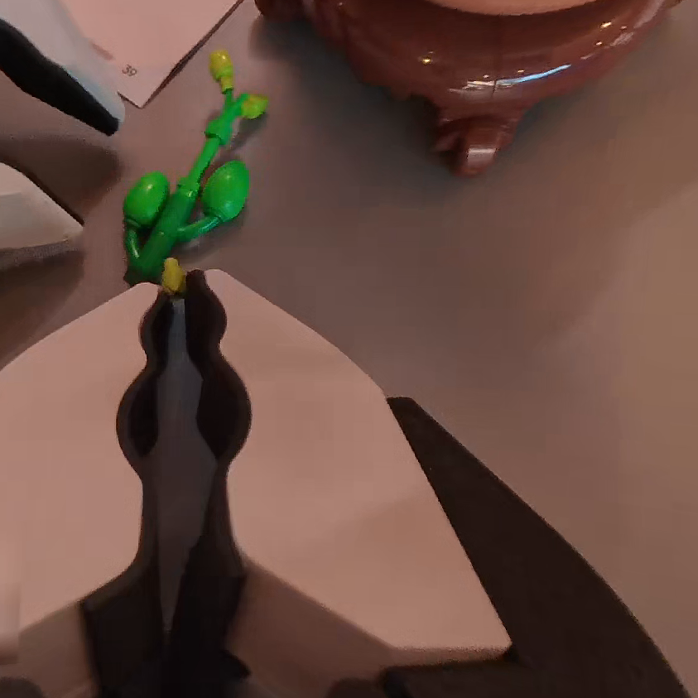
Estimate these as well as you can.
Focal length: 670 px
The photo places the surface at (76, 657) at a depth of 6.4 cm.
Going straight from the surface at (697, 97) to the surface at (606, 378) covers 7.0 cm.
For the surface at (358, 219) versus the surface at (462, 636), closer to the camera is the surface at (462, 636).
As for the surface at (697, 97) and the surface at (13, 334), the farther away is the surface at (697, 97).
From where the picture was taken, the surface at (606, 378) is about 15.2 cm away.
The z-distance from the camera to the surface at (536, 278) is 15.6 cm.
